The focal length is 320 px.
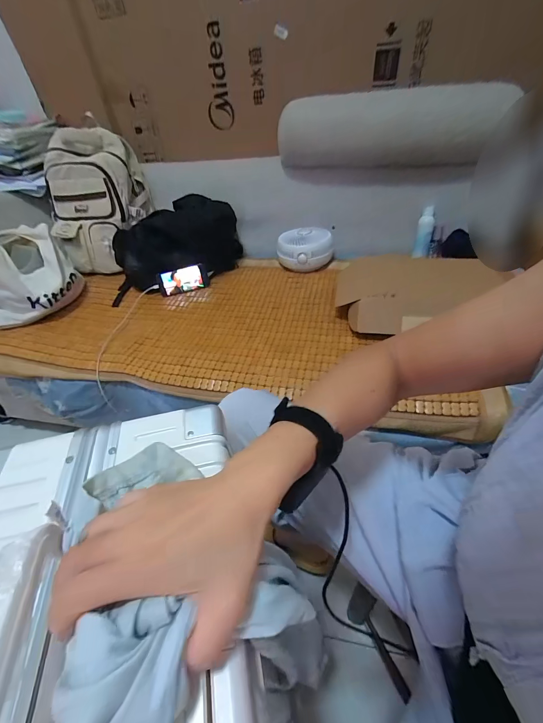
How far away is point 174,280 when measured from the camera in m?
1.068

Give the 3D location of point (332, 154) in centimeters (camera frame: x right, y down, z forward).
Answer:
(20.4, -69.5, 106.1)

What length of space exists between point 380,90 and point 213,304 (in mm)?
818

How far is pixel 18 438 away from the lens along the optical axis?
46.83 inches

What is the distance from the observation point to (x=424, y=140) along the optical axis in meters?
1.041

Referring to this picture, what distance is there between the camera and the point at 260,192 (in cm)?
113.7

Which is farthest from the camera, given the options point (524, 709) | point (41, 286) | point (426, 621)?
point (41, 286)

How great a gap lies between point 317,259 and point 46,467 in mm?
953

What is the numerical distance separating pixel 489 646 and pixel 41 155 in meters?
1.695

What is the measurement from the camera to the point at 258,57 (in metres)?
1.018

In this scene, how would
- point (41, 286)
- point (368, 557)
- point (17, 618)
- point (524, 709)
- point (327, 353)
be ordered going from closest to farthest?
point (17, 618), point (524, 709), point (368, 557), point (327, 353), point (41, 286)

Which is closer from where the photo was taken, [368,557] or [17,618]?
[17,618]

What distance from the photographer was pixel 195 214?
3.554 ft

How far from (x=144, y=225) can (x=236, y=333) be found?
469 millimetres

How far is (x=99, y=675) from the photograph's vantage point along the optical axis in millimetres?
165

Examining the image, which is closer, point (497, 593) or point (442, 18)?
point (497, 593)

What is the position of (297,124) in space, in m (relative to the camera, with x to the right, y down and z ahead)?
(0.078, -0.728, 0.968)

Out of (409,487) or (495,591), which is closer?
(495,591)

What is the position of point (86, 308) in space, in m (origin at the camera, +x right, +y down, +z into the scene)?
(-0.628, -0.178, 1.070)

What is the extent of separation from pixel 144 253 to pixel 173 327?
0.313 meters

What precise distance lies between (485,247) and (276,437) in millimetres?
1172

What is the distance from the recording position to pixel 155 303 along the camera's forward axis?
1.063 metres

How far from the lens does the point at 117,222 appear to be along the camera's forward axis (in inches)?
45.31
